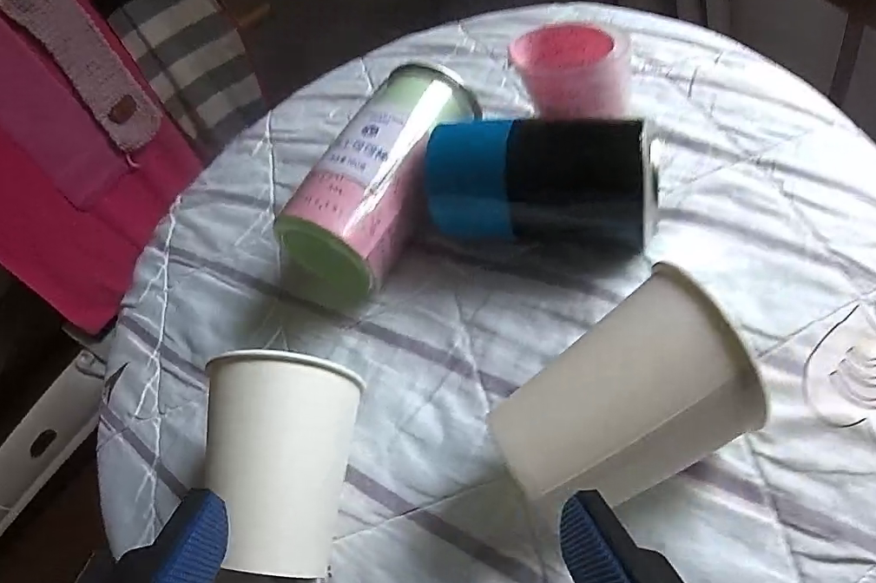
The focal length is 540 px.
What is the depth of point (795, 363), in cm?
18.8
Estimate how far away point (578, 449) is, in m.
0.162
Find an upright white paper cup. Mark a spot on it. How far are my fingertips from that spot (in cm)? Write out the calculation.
Where the fingertips would meet: at (395, 507), depth: about 12.9 cm
Upright white paper cup: at (280, 461), depth: about 20.5 cm
Forward = object depth - fingertip depth = 20.5 - 12.9 = 7.6 cm
Right of the fingertips: about -4.4 cm
Down from the fingertips: about 0.3 cm
Straight-line distance = sqrt(forward^2 + right^2 + down^2) = sqrt(7.6^2 + (-4.4)^2 + 0.3^2) = 8.8 cm
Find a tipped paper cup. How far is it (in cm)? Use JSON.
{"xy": [628, 409], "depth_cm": 15.7}
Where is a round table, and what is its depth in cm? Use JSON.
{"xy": [706, 547], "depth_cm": 17.2}
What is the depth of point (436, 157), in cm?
25.2
